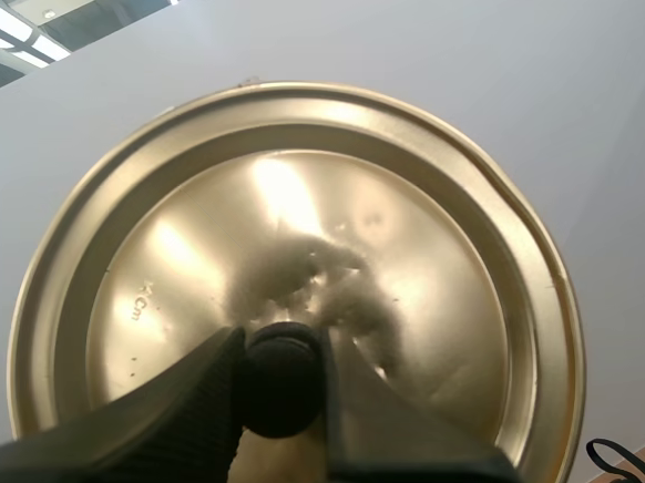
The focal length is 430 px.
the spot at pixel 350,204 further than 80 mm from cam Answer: yep
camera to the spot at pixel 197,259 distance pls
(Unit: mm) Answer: 147
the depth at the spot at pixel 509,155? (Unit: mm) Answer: 545
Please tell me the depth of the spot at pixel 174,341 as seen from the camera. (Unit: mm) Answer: 145
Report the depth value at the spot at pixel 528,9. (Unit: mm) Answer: 531
